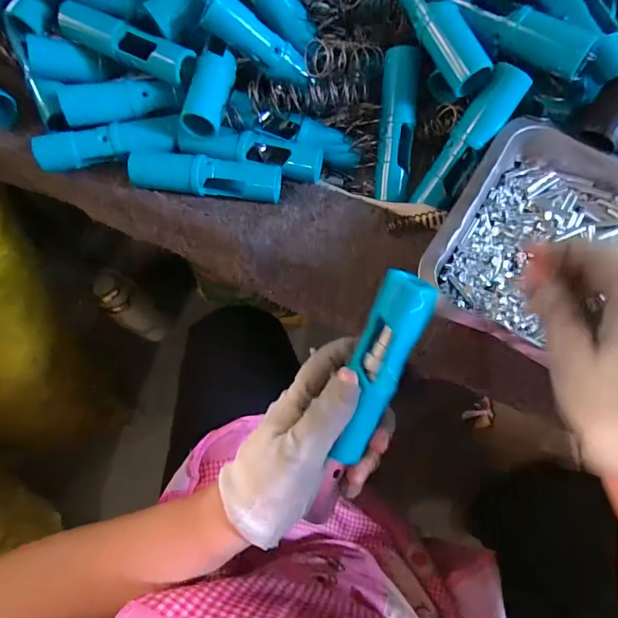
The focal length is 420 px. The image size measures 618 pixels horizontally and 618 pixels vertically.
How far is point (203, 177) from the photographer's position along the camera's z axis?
0.34 m

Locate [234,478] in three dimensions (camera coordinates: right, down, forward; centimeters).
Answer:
(-4.2, 9.6, 23.7)

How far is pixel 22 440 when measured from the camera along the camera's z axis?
722 mm

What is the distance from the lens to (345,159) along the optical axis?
365mm

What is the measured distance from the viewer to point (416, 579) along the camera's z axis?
0.45m

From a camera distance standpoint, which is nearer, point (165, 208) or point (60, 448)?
point (165, 208)

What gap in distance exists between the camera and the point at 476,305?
0.982 ft

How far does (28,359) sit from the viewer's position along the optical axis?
2.208 ft

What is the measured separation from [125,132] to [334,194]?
0.18 meters

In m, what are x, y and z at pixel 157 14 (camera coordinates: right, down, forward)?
(-0.115, -0.223, 0.323)

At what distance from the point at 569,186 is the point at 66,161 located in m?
0.41

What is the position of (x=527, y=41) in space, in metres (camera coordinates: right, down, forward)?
(0.159, -0.194, 0.303)

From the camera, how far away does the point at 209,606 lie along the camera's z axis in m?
0.23

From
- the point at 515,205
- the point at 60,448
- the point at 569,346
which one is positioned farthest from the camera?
the point at 60,448

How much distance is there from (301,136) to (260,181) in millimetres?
58

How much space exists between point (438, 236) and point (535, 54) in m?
0.15

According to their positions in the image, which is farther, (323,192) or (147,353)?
(147,353)

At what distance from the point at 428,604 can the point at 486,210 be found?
15.49 inches

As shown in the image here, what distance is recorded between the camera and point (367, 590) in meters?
0.37

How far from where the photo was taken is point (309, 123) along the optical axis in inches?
14.06

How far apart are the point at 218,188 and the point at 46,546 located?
0.917 feet

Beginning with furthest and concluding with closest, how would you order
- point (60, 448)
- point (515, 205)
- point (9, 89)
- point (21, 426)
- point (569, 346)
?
1. point (60, 448)
2. point (21, 426)
3. point (9, 89)
4. point (515, 205)
5. point (569, 346)

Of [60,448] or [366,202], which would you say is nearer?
[366,202]
